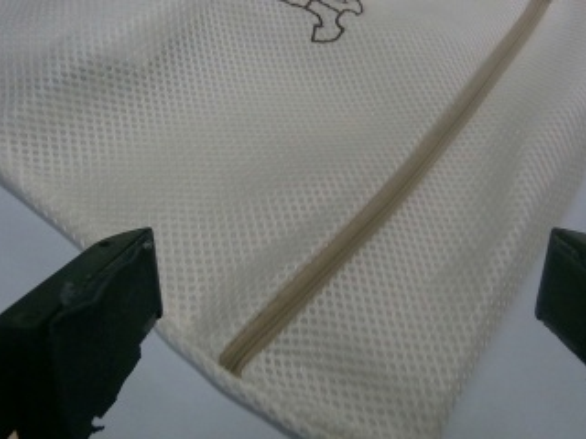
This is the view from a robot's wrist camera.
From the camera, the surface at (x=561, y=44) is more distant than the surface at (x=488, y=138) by 4.8 cm.
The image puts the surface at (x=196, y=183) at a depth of 18.6 cm.
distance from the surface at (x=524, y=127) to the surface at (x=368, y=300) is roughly 13.8 cm
